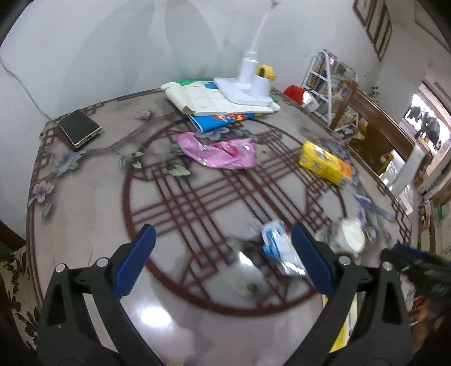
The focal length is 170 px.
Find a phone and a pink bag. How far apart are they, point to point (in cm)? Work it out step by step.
Phone: at (79, 128), depth ≈ 27.8 cm
Pink bag: at (221, 153), depth ≈ 29.5 cm
Offset across the image ≈ 33.0 cm
Depth offset = 29.5 - 27.8 = 1.7 cm
Straight-line distance = sqrt(offset across the image^2 + depth offset^2) = sqrt(33.0^2 + 1.7^2) = 33.0 cm
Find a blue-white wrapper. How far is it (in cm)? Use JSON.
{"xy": [279, 249], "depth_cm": 19.6}
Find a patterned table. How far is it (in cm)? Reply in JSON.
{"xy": [93, 197], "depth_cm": 21.7}
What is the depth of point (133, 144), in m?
0.306
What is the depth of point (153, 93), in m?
0.458
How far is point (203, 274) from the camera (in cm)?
18.8
